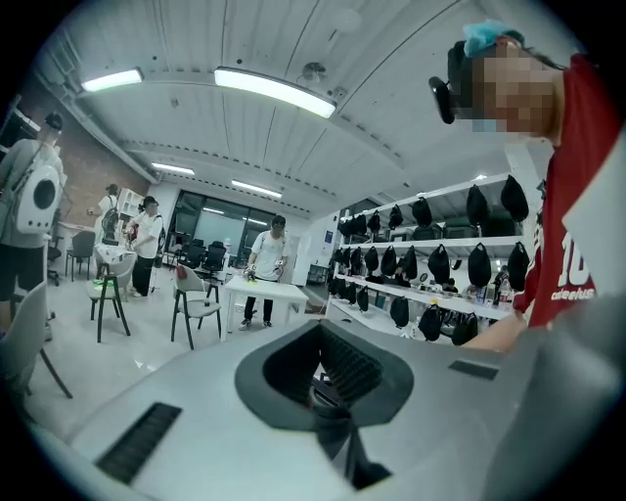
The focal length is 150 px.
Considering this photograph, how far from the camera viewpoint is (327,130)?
1725mm

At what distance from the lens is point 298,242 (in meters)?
4.834

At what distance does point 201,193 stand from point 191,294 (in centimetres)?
335.9

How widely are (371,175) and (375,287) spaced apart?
214.5 cm

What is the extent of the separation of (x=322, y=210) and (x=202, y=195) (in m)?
3.954

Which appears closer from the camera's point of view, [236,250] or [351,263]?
[351,263]

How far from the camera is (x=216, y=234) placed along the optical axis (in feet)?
13.435

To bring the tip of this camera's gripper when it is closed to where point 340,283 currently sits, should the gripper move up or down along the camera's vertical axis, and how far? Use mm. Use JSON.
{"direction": "down", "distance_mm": 387}

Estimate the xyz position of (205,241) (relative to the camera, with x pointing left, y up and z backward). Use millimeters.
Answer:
(3420, 232, -3959)

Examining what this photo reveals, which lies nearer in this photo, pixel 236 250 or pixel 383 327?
pixel 383 327

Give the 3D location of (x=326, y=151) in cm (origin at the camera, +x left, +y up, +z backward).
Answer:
(-16.2, 159.7, -215.7)

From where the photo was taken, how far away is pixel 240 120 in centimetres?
164.5

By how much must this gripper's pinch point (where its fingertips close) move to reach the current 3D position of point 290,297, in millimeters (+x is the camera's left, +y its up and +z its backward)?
(259, -438, -1306)

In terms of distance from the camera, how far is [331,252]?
5154 millimetres

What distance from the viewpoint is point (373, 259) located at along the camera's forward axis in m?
1.463

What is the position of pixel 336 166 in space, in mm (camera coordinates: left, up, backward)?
(-382, 1515, -2513)

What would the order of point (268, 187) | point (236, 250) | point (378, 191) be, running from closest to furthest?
point (378, 191), point (268, 187), point (236, 250)

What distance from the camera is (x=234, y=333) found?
5.336 ft

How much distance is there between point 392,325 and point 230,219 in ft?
15.963

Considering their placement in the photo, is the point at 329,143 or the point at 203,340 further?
the point at 329,143

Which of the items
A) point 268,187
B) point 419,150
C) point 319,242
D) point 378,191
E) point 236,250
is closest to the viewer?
point 419,150

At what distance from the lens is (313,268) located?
506.9cm

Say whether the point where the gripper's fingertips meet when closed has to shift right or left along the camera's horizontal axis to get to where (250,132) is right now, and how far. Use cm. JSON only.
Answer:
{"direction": "left", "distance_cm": 105.4}

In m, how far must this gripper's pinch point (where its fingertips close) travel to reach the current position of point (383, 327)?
1.476

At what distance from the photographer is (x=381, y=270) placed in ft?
4.265

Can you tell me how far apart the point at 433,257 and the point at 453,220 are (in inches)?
19.74

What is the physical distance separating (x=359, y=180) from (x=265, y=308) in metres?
2.896
